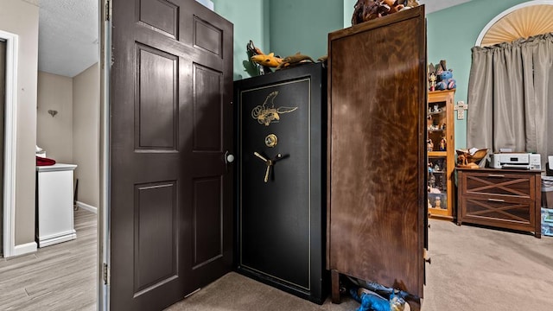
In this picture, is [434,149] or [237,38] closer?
[237,38]

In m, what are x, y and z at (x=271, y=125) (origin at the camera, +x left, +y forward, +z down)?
(0.04, 1.73, -0.22)

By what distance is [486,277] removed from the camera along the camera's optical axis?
6.08 feet

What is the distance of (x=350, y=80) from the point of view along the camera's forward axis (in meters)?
1.41

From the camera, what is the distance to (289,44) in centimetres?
241

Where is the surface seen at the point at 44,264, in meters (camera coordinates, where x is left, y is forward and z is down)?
(2.13, 2.16, 1.00)

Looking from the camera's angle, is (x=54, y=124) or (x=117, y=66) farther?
(x=54, y=124)

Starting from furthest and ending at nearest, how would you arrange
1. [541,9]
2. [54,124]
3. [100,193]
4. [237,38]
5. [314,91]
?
[54,124], [541,9], [237,38], [314,91], [100,193]

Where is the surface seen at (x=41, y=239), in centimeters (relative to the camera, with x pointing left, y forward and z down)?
(259, 259, 93)

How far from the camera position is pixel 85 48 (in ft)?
12.3

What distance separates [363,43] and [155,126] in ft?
4.31

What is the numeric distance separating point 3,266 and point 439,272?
3831 millimetres

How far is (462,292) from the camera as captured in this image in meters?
1.65

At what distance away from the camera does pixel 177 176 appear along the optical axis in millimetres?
1506

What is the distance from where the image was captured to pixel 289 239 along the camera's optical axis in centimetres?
165

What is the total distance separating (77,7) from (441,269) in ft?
15.1

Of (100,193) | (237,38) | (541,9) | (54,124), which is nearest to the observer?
(100,193)

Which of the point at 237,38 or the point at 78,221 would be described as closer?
the point at 237,38

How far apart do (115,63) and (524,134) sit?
457 centimetres

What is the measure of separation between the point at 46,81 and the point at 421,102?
6.42 m

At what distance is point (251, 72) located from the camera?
2.30 metres

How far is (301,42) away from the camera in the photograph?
2.33m

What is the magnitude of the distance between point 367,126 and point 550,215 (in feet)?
10.3
